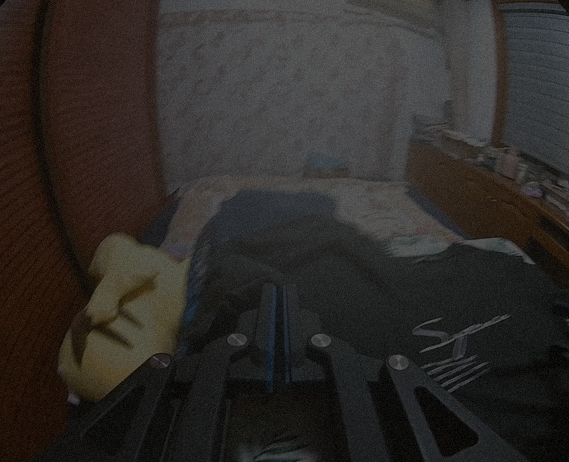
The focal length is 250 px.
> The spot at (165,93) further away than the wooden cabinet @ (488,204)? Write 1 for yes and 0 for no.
1
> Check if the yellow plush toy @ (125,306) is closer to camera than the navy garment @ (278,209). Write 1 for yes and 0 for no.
0
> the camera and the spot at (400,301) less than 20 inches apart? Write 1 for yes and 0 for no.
1
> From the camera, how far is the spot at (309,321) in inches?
3.5
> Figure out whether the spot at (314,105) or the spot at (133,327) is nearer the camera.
spot at (133,327)
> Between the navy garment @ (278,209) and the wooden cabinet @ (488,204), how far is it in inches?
65.1
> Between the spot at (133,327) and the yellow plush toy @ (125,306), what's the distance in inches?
1.8
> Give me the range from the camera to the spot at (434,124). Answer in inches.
69.3
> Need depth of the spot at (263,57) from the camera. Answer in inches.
62.1
